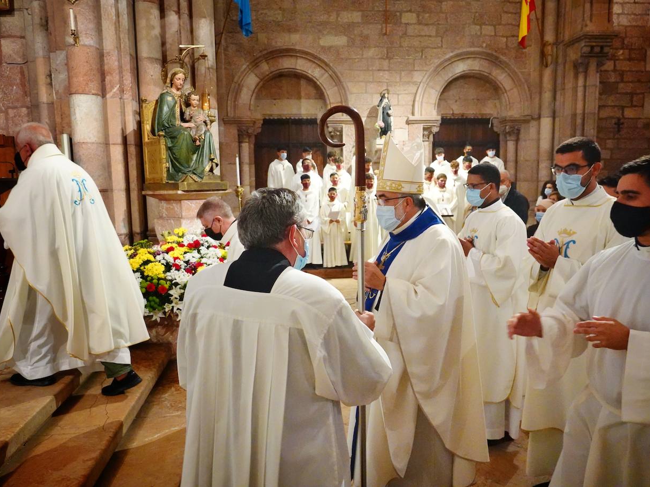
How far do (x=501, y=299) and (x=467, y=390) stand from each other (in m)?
0.93

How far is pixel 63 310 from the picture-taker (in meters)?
3.03

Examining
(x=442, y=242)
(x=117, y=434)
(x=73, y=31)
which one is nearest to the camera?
(x=442, y=242)

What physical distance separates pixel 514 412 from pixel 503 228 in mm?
1310

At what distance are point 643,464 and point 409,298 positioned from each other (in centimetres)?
113

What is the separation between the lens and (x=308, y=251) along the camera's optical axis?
1.91 m

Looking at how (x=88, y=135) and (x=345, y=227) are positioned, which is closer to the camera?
(x=88, y=135)

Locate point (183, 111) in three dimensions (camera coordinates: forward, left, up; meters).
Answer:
(6.42, 1.94, 1.81)

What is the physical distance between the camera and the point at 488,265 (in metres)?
3.23

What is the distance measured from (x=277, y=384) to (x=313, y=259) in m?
8.01

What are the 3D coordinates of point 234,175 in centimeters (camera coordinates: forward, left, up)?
(1098, 213, 161)

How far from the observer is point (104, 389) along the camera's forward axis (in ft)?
11.3

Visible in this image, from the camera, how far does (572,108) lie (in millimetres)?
10692

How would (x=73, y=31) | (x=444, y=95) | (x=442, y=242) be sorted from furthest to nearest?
(x=444, y=95), (x=73, y=31), (x=442, y=242)

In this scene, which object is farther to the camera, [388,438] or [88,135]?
[88,135]

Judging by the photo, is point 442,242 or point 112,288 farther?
point 112,288

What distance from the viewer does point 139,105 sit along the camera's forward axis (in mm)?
6396

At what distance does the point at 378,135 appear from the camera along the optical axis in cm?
1103

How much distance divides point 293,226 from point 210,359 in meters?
0.56

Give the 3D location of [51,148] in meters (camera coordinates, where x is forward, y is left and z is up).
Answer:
(3.16, 1.85, 0.65)

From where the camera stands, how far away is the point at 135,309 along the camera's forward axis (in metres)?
3.36

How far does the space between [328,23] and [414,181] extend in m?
9.40

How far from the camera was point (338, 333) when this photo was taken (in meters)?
1.54
